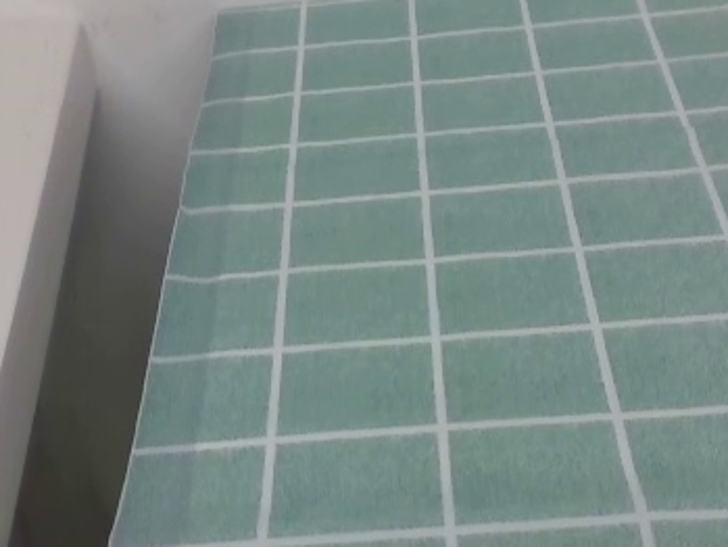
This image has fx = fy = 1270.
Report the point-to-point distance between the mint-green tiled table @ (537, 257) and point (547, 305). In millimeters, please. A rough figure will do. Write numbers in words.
Twenty-six millimetres.

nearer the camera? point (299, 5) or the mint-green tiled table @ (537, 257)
The mint-green tiled table @ (537, 257).

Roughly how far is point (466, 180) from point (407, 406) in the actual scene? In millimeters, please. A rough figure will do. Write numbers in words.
One hundred twenty millimetres.

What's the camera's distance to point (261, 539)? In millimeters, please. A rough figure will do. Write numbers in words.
Three hundred twenty-five millimetres.

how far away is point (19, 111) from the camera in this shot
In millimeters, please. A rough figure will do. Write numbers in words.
Five hundred five millimetres.

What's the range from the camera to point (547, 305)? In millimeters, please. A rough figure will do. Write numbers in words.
Three hundred ninety-one millimetres.

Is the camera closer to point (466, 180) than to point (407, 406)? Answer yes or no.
No.

